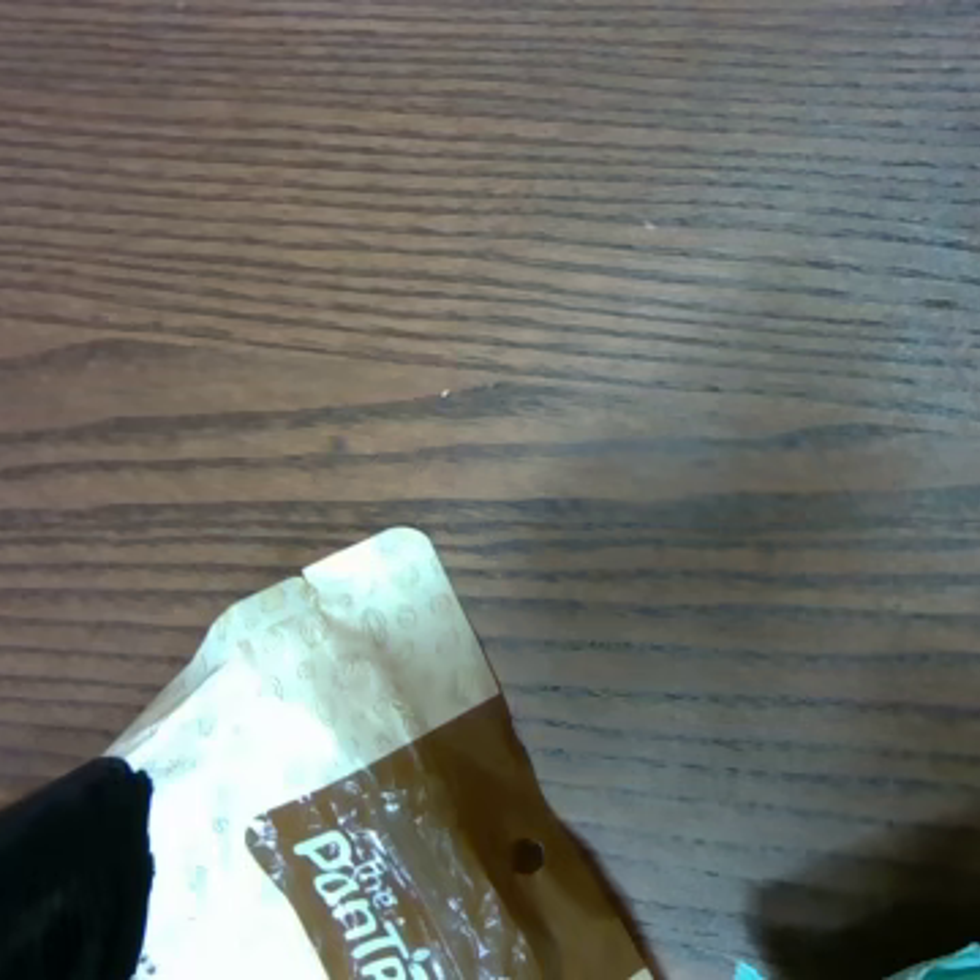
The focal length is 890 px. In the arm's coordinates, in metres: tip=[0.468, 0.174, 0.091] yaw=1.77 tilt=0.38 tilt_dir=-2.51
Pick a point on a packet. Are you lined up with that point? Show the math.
Packet: at (368, 856)
Spot straight below the gripper: (700, 613)
Gap right in the image ≈ -0.067 m
Gap up in the image ≈ -0.050 m
Image right, in the arm's axes = (cos(yaw), sin(yaw)) = (cos(1.77), sin(1.77)) = (-0.198, 0.980)
Image up, in the arm's axes = (-sin(yaw), cos(yaw)) = (-0.980, -0.198)
Move = gap right · image right + gap up · image up = -0.067 · (-0.198, 0.980) + (-0.050) · (-0.980, -0.198) = (0.062, -0.056) m
Target = tip + move = (0.468, 0.174) + (0.062, -0.056) = (0.530, 0.118) m
Length of the move = √(0.062² + (-0.056)²) = 0.084 m
Lined up (within 0.02 m)? 0.084 ≥ 0.02, so no
